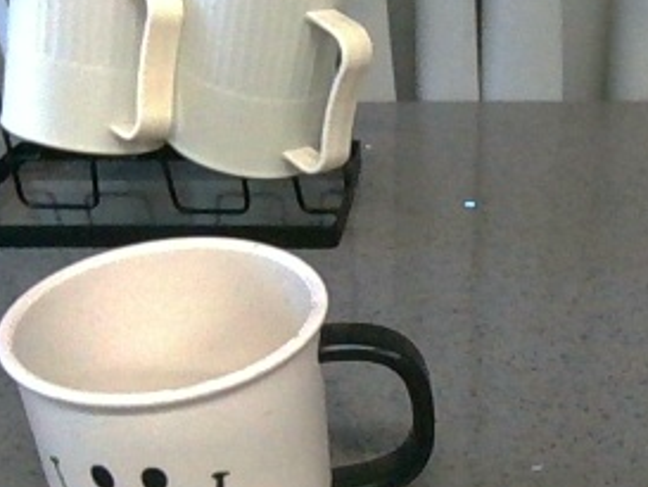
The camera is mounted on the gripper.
Which one is deeper in the image, the cup near (179, 416) or the point at (604, 362)? The point at (604, 362)
distance from camera to the point at (490, 464) (cm)? No need to be exact. 34 centimetres
what depth is the point at (245, 400) at
Give it in cm. No need to be exact. 26 centimetres
What's the camera depth reading for the point at (89, 32) (cm)? No need to be exact. 46 centimetres
Please compute the straight-line distance between the point at (523, 305) and the cup near (179, 416). Give it in cm. No need to be exact. 24 centimetres
Find the distance between the point at (402, 179) and the camera. Give it in cm. No need to be exact. 60 centimetres
What distance separates the point at (55, 203) from the camera (cm)? No need to be exact. 59 centimetres
Length of the straight line joining the point at (402, 179) and the point at (490, 464) (cm)? No need to be exact. 28 centimetres
